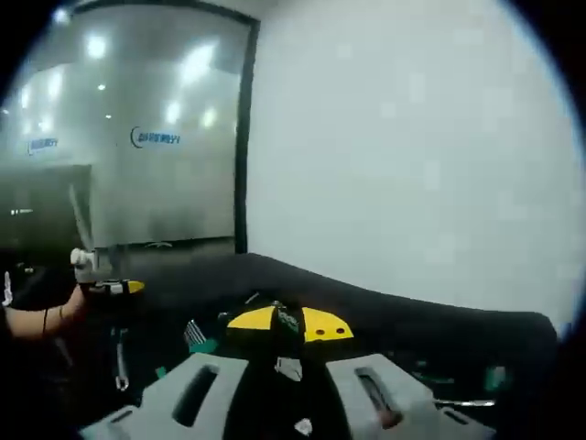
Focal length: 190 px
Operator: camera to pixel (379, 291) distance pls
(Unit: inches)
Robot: 18.6
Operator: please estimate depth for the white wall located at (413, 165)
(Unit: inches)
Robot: 15.3
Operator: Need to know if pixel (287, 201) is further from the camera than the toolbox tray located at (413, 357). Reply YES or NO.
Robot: YES
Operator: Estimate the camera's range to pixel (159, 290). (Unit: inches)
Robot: 15.8
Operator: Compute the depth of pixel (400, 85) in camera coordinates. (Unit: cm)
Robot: 36.7
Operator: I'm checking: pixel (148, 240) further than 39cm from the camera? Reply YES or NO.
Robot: YES
